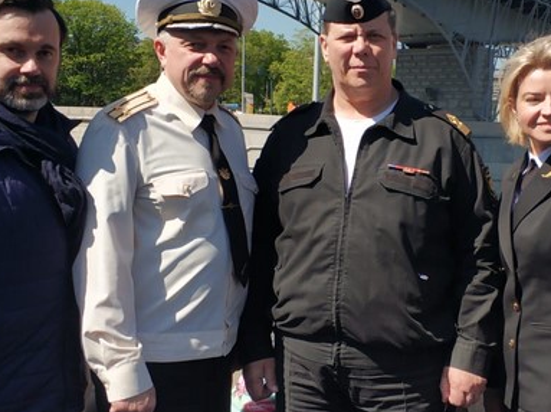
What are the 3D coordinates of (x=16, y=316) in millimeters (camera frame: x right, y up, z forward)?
(-697, -298, 2281)

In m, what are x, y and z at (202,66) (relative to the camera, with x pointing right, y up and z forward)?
(-0.23, 0.45, 2.56)

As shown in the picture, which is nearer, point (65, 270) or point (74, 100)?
point (65, 270)

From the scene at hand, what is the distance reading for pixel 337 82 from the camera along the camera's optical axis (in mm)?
2541

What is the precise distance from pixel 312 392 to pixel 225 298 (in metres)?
0.40

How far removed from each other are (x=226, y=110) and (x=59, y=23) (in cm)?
70

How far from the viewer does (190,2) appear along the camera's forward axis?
2624 millimetres

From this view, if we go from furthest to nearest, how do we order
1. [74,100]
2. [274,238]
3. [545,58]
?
1. [74,100]
2. [274,238]
3. [545,58]

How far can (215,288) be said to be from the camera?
2501 millimetres

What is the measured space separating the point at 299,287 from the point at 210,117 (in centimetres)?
64

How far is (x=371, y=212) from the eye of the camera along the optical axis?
2.37 meters

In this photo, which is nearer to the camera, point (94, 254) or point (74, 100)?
point (94, 254)

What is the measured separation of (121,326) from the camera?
235 cm

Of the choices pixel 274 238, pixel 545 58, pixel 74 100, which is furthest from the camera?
pixel 74 100

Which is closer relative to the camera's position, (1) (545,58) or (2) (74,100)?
(1) (545,58)

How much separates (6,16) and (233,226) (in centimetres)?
91

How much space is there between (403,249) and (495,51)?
34592 mm

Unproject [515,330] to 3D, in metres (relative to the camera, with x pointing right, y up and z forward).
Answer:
(0.71, -0.37, 2.23)

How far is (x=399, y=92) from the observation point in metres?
2.64

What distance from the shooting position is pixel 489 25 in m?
33.4

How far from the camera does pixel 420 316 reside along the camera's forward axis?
2334 mm

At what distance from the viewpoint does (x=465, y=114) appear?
113 feet

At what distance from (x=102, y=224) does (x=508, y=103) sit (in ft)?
4.26
